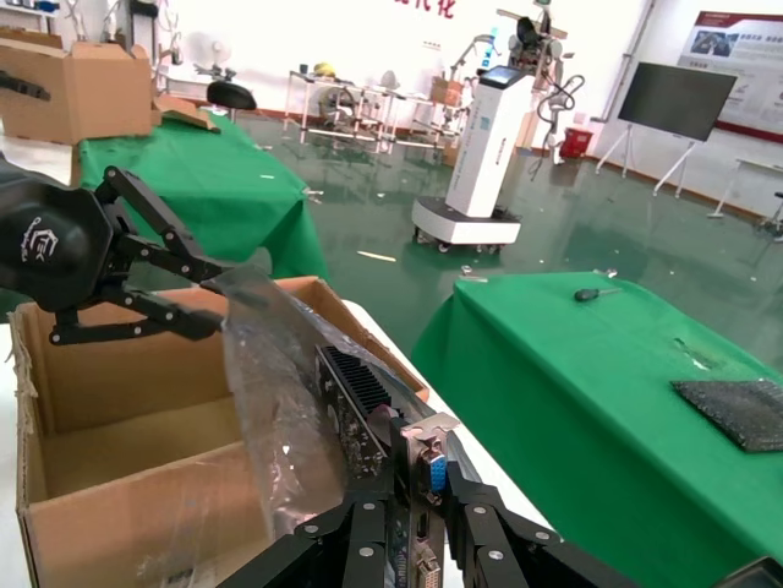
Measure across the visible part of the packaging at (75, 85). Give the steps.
Real span ≈ 28.2 cm
Endpoints: (75, 43), (75, 142)
Apparent span = 142 - 43 = 99 px
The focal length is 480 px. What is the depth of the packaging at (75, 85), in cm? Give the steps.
Depth = focal length · real span / apparent span = 480 · 28.2 / 99 = 136.7 cm
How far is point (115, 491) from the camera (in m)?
0.30
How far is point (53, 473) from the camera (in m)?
0.47
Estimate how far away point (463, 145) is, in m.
3.06
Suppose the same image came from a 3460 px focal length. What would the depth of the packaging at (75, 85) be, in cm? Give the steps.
Depth = focal length · real span / apparent span = 3460 · 28.2 / 99 = 985.6 cm
